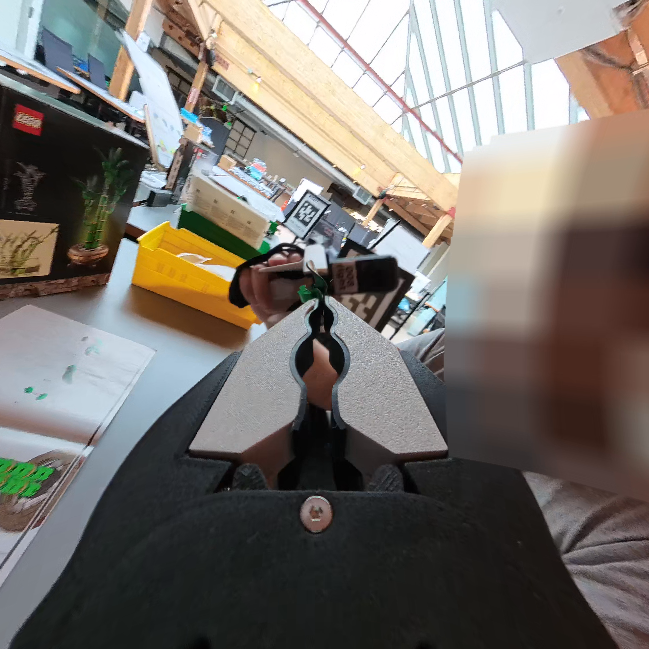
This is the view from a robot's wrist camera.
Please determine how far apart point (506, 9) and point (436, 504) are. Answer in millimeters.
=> 2664 mm
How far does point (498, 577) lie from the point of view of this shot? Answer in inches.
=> 1.7 in
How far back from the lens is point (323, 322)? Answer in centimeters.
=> 13.1 cm
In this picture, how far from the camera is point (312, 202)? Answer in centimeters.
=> 188.4 cm
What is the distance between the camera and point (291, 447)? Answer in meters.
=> 0.072 m
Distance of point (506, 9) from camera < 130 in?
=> yes
